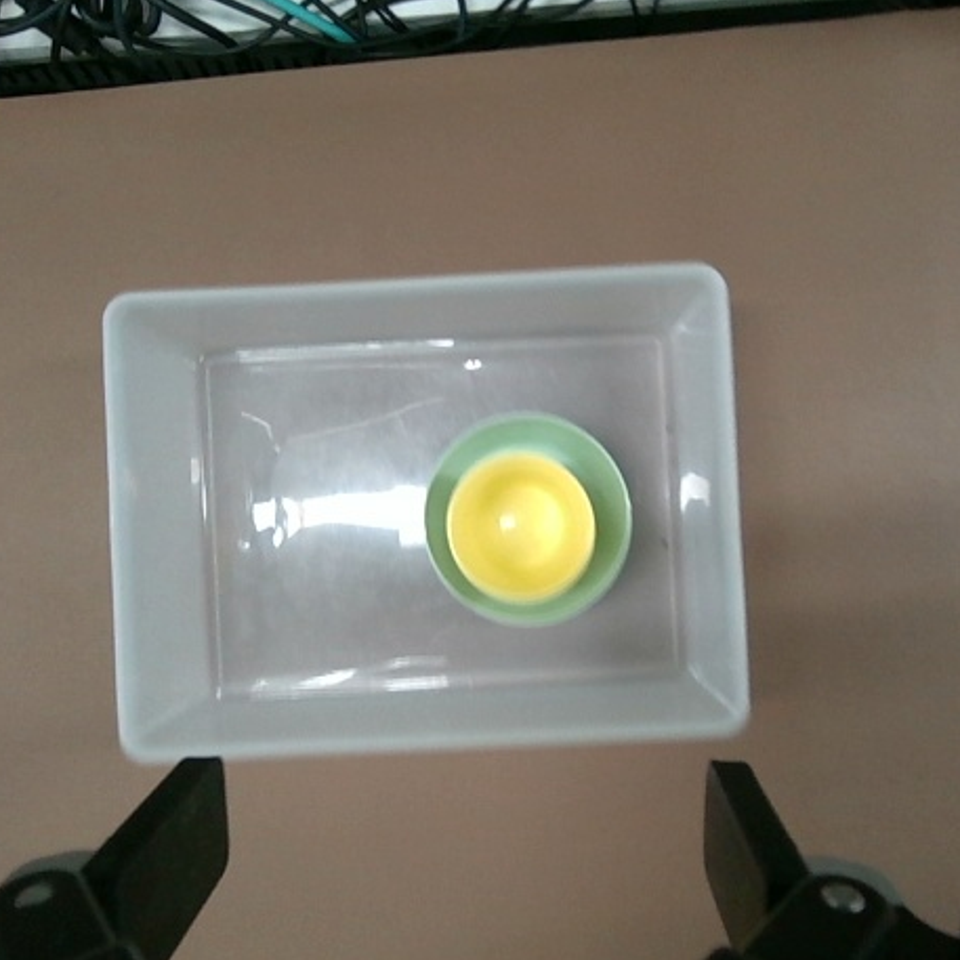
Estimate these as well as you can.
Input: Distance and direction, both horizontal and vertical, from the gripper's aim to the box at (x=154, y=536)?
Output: left 7.4 inches, up 0.7 inches
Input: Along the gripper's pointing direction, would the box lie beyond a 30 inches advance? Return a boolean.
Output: false
